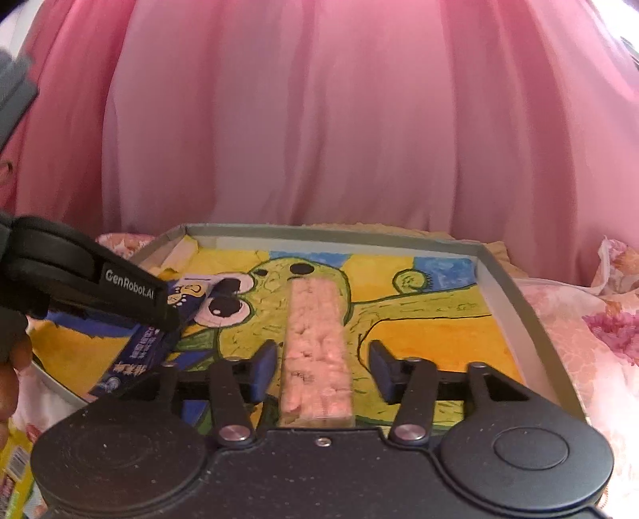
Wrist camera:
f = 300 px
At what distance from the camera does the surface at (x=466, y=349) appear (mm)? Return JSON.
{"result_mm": 197}
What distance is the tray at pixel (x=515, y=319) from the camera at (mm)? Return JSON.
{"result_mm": 195}
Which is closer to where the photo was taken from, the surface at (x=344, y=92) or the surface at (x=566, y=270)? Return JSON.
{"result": "surface at (x=566, y=270)"}
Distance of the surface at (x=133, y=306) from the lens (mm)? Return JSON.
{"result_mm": 112}
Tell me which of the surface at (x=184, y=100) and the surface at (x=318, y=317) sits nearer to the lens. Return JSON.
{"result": "surface at (x=318, y=317)"}
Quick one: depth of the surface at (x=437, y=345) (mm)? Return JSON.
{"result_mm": 204}
